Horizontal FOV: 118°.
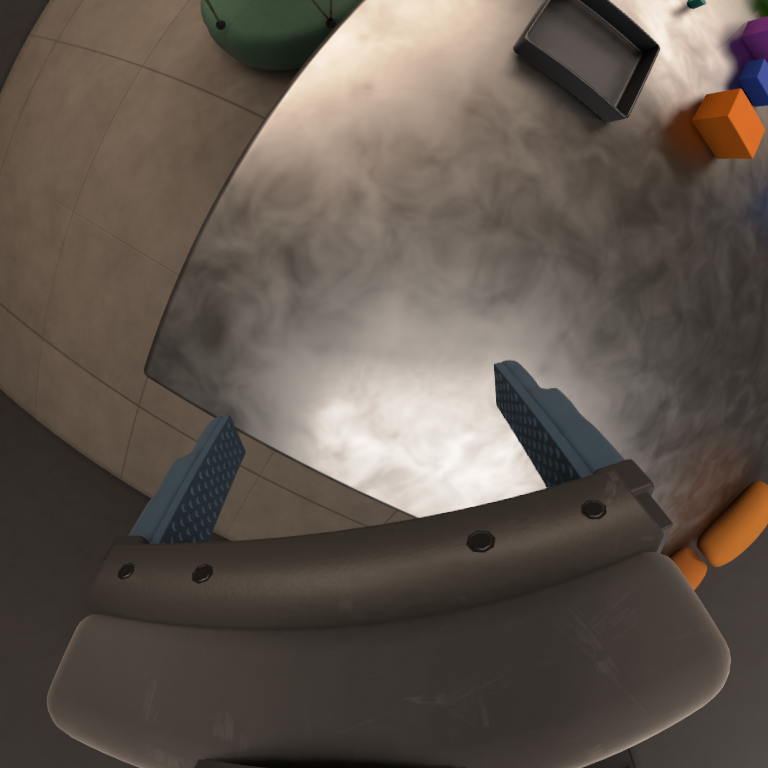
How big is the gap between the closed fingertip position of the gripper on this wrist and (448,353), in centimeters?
24.9

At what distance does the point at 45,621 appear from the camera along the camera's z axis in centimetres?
74.9

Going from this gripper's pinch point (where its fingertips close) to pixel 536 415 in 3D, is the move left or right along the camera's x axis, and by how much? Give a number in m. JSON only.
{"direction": "right", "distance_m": 0.055}

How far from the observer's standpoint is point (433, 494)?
0.467m

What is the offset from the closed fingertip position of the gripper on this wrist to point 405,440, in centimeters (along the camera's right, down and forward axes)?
(3.4, 5.4, 27.7)

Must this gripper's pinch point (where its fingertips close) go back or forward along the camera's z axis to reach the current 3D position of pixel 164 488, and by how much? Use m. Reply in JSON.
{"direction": "back", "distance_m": 0.045}

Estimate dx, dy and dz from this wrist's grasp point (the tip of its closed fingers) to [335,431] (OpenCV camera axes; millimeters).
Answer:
(-46, 43, 267)

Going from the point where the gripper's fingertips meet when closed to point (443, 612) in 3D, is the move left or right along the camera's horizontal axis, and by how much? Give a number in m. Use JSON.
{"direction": "right", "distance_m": 0.018}

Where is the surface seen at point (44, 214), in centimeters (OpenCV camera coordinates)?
(-136.7, -68.3, 95.2)

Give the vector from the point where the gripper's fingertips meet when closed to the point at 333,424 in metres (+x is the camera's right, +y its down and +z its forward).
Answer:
(-0.048, 0.034, 0.263)

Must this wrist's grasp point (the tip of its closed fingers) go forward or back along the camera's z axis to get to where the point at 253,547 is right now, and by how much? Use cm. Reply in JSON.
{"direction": "back", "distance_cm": 8.9}

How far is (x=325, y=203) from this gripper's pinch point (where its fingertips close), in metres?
0.247

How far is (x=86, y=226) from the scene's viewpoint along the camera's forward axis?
100.6 cm

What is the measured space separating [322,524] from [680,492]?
145.2 centimetres

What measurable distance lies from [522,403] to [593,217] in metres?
0.328

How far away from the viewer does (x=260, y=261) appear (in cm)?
33.6

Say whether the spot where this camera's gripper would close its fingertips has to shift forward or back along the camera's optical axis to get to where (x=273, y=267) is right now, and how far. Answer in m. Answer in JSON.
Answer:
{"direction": "forward", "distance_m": 0.187}

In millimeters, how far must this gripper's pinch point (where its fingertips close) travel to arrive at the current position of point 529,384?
67

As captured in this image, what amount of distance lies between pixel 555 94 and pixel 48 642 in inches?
73.10

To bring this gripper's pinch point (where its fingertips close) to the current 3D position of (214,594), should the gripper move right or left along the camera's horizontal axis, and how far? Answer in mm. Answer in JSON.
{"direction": "left", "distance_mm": 20}
